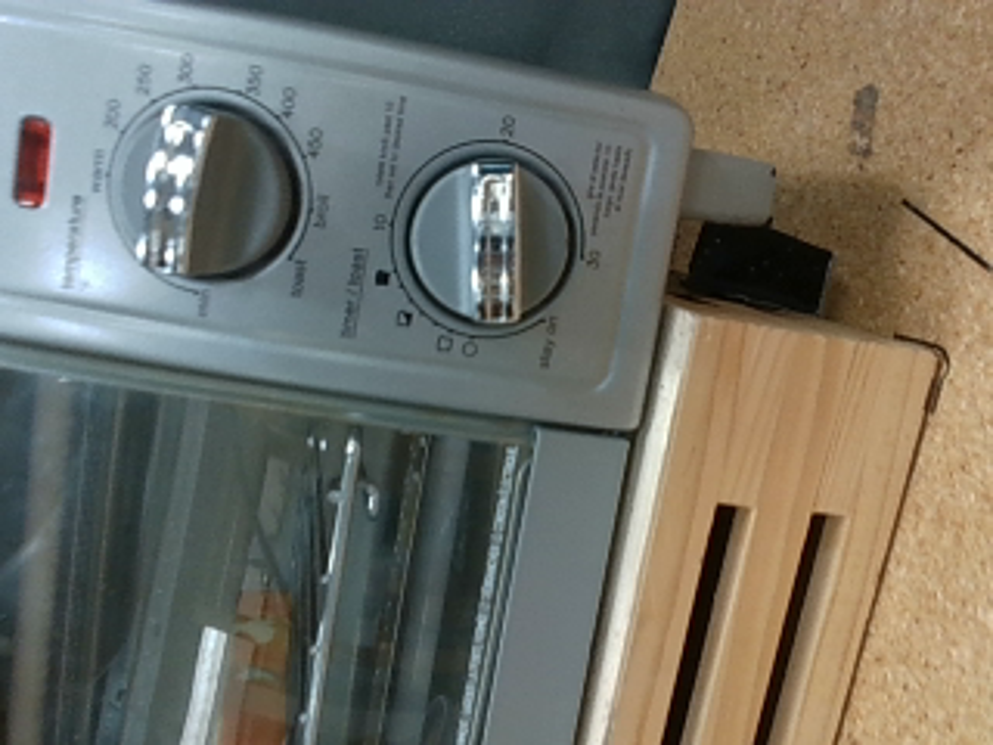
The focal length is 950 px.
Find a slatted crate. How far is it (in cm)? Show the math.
Position in the image: (768, 554)
Edge pixels: (626, 515), (884, 572)
Apparent size = √((884 - 626)² + (572 - 515)²) = 264 px
True size ≈ 6.9 cm
Depth = focal length · true size / apparent size = 950 · 6.9 / 264 = 24.8 cm
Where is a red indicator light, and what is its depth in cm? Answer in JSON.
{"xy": [32, 166], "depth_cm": 20.6}
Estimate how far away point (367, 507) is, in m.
0.227
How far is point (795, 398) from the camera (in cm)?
22.5
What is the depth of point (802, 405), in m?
0.225
